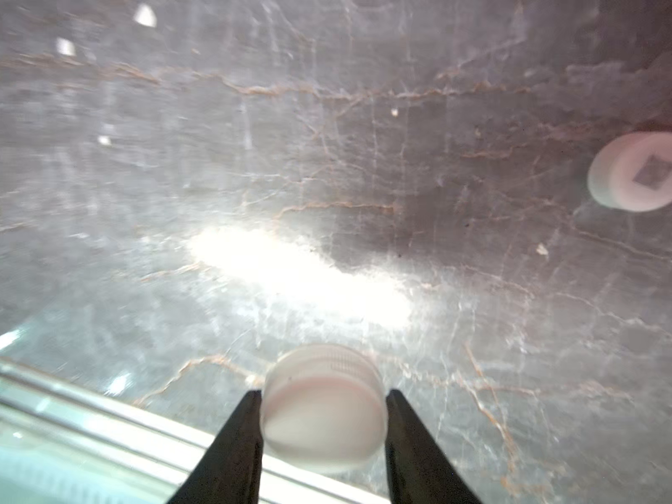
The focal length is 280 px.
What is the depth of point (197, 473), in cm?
6.3
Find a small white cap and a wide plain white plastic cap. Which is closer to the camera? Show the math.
Small white cap: at (643, 169), depth ≈ 11.3 cm
Wide plain white plastic cap: at (324, 406), depth ≈ 8.1 cm
Comparison: 8.1 < 11.3
Answer: wide plain white plastic cap
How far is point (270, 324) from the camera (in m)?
0.174
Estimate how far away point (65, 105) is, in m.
0.154
